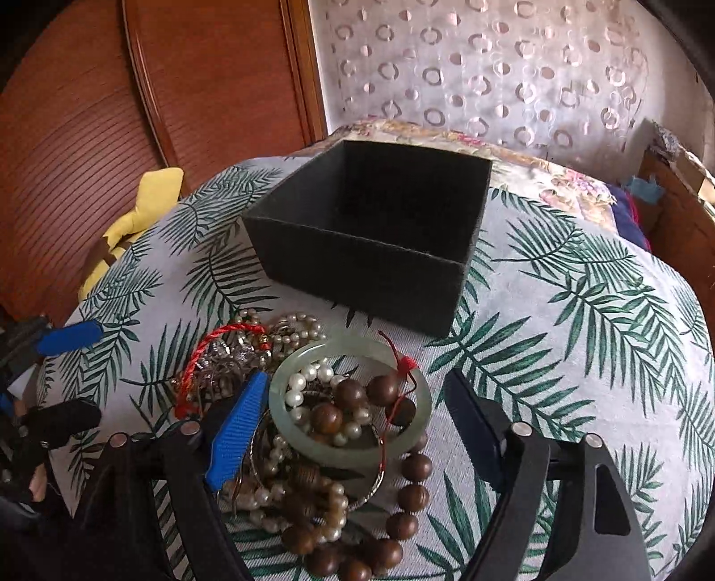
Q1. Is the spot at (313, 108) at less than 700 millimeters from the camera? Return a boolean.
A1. false

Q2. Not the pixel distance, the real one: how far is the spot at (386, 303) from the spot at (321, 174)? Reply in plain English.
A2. It comes to 121 millimeters.

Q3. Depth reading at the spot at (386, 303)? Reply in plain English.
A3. About 142 millimeters.

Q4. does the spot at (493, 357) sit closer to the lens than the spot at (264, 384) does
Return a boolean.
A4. false

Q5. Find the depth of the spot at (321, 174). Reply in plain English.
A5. That's 197 millimeters.

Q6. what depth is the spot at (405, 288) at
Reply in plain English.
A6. It's about 125 millimeters away.

